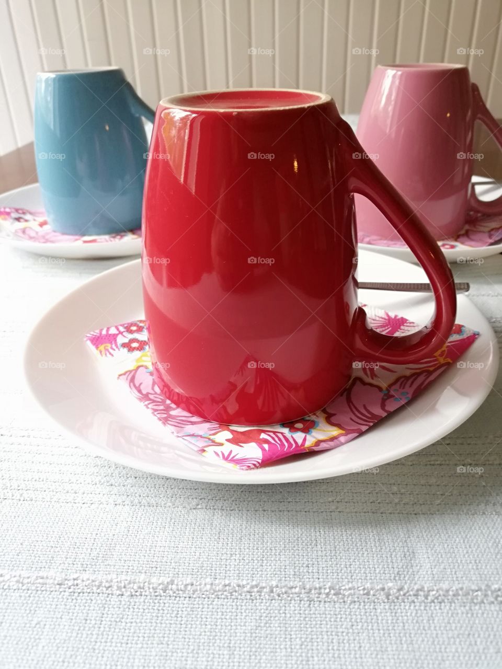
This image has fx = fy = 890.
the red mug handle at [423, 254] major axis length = 93mm
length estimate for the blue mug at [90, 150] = 98mm
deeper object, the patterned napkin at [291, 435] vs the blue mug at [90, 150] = the blue mug
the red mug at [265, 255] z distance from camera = 327mm
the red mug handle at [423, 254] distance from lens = 341mm
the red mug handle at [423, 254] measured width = 38mm
